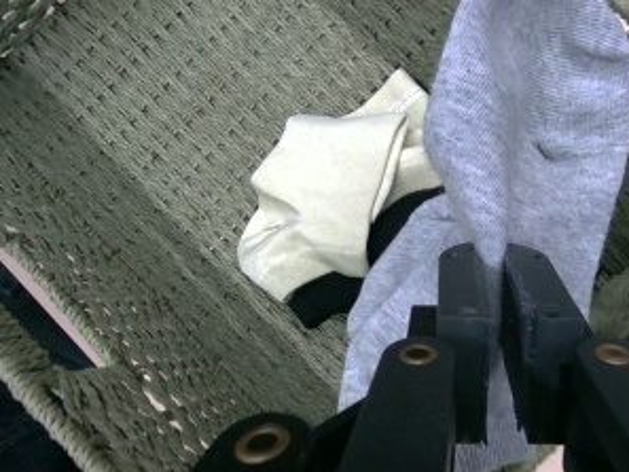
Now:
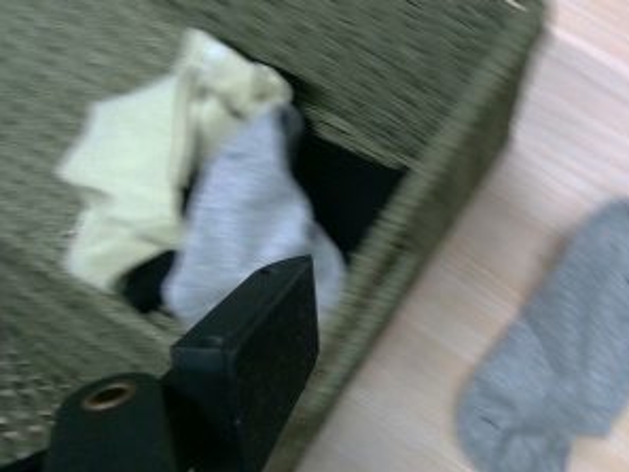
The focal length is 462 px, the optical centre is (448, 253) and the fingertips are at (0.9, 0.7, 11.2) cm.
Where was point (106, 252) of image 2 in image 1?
[285, 264]
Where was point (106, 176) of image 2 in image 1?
[299, 193]
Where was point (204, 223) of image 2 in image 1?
[398, 268]
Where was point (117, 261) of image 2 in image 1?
[293, 274]
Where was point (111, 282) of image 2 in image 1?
[283, 292]
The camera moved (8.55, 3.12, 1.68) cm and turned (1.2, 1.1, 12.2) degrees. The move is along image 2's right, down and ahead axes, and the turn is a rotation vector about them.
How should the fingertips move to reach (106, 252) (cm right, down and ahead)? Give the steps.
Match in image 1: (285, 264)
Lens distortion: small
Without the rotation = (285, 264) rotated by (-1.2, -1.1, -12.2) degrees = (282, 309)
Parallax in x = 282 - 106 = 176 px
Pixels from centre = 282 - 448 = -166 px
Depth = (focal length * move right - pixels from centre * move ahead) / parallax = (462 * 8.55 - (-166) * 1.68) / 176 = (3950.1 - (-278.88)) / 176 = 4228.98 / 176 = 24.0 cm
Right of the camera = (x - centre x) * depth / focal length = (106 - 448) * 24.0 / 462 = -17.8 cm
Down from the camera = (y - centre y) * depth / focal length = (252 - 253) * 24.0 / 462 = -0.1 cm
From the fingertips = (right, down, depth) - fingertips = (-17.8, -0.1, 24.0) - (0.9, 0.7, 11.2) = (-18.7, -0.8, 12.8) cm
Between the fingers? no
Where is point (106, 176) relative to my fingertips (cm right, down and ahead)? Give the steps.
Match in image 1: (299, 193)
Lens distortion: small
Without the rotation = (299, 193) rotated by (-1.2, -1.1, -12.2) degrees = (281, 236)
Parallax in x = 281 - 106 = 175 px
Pixels from centre = 281 - 448 = -167 px
Depth = (focal length * move right - pixels from centre * move ahead) / parallax = (462 * 8.55 - (-167) * 1.68) / 175 = (3950.1 - (-280.56)) / 175 = 4230.66 / 175 = 24.2 cm
Right of the camera: about -18.1 cm
Down from the camera: about -4.1 cm
From the fingertips = (right, down, depth) - fingertips = (-18.1, -4.1, 24.2) - (0.9, 0.7, 11.2) = (-19.0, -4.8, 13.0) cm
Between the fingers? no
